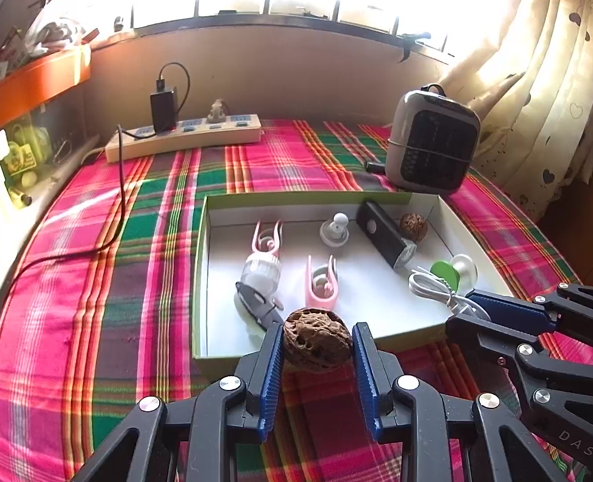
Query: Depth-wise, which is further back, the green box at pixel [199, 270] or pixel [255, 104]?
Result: pixel [255, 104]
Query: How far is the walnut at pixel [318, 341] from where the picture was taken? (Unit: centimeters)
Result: 10.0 cm
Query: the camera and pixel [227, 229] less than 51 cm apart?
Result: yes
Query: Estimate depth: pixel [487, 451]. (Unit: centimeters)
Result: 3.8 cm
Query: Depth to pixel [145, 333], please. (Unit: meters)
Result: 0.163 m
